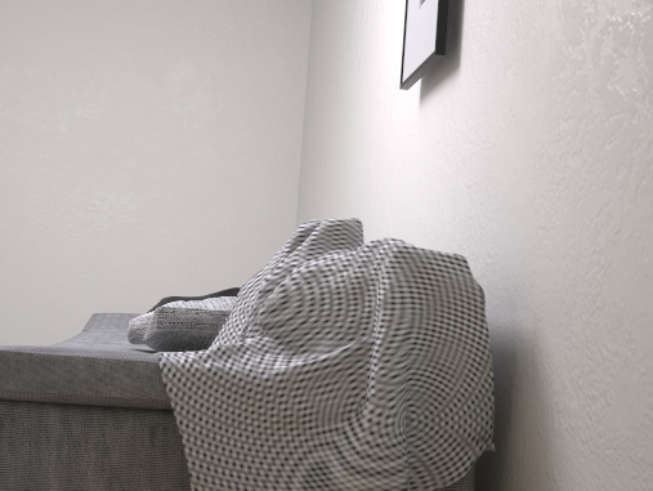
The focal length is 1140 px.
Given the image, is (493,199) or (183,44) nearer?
(493,199)

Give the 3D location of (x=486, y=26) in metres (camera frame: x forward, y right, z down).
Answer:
(2.91, 0.41, -0.56)

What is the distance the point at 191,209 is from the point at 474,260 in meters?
5.82

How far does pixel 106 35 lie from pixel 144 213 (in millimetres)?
1359

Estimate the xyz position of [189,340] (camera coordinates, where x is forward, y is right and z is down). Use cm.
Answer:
(305, -37, 25)

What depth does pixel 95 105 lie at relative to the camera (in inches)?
332

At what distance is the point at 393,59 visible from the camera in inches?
174

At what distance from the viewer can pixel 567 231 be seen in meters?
2.13

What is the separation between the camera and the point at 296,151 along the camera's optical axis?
28.2ft

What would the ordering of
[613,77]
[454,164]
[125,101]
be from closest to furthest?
[613,77]
[454,164]
[125,101]

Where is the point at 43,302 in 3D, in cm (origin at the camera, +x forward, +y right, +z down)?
(835, -208, 42)

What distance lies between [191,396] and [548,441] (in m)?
0.69

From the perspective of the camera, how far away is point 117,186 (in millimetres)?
8442

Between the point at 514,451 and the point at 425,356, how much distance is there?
277 mm

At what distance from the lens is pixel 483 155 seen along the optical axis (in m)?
2.83

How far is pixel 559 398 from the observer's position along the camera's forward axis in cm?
210

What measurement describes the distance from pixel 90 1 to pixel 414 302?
6722 millimetres

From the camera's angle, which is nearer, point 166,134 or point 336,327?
point 336,327

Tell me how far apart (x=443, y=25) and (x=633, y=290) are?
1.58 m

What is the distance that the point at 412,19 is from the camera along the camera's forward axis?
11.9 ft

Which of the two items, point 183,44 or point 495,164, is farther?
point 183,44

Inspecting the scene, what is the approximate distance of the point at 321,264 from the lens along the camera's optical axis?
2.44 meters

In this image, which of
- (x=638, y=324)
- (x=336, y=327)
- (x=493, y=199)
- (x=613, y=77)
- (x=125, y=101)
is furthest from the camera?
(x=125, y=101)
